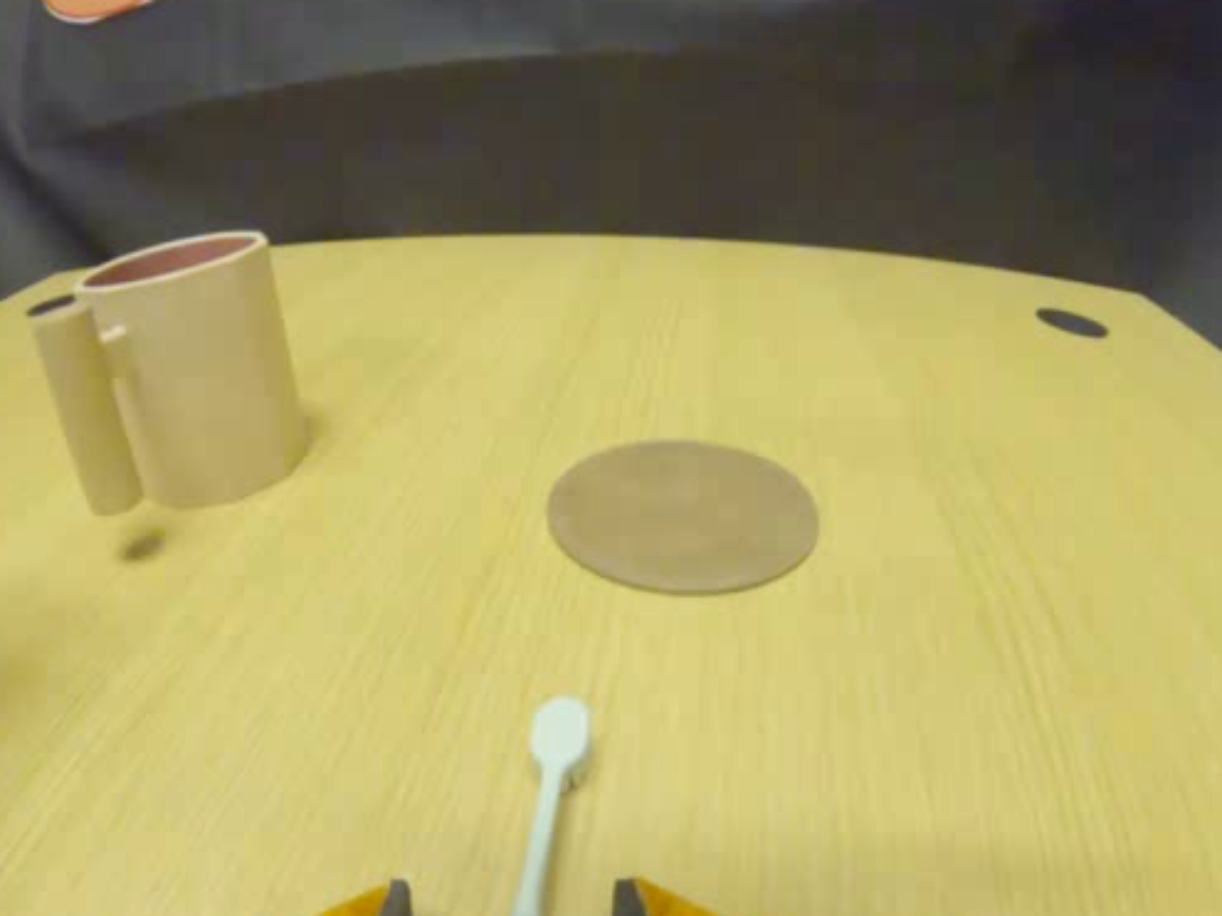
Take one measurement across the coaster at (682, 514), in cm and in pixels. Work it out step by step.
Physical span: about 9.6 cm
Edge pixels: (546, 518), (820, 518)
Apparent span = 820 - 546 = 274 px
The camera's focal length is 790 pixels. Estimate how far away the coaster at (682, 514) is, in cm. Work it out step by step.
Distance = focal length * physical span / apparent span = 790 * 9.6 / 274 = 27.7 cm
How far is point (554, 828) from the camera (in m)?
0.171
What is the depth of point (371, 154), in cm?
63.3
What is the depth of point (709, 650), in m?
0.214
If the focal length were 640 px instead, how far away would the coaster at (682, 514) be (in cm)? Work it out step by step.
Distance = focal length * physical span / apparent span = 640 * 9.6 / 274 = 22.4 cm
